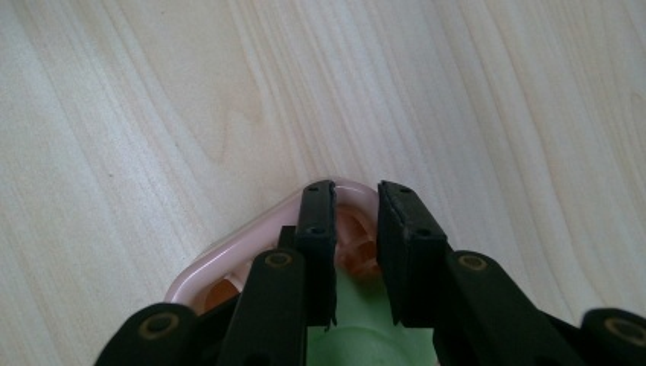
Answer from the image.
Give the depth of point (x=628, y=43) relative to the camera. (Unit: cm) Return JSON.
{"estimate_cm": 15.0}

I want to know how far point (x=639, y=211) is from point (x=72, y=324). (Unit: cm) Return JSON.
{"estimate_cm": 25.3}

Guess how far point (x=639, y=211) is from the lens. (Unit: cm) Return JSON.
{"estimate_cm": 15.3}

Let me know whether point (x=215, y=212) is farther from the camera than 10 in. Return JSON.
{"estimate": false}

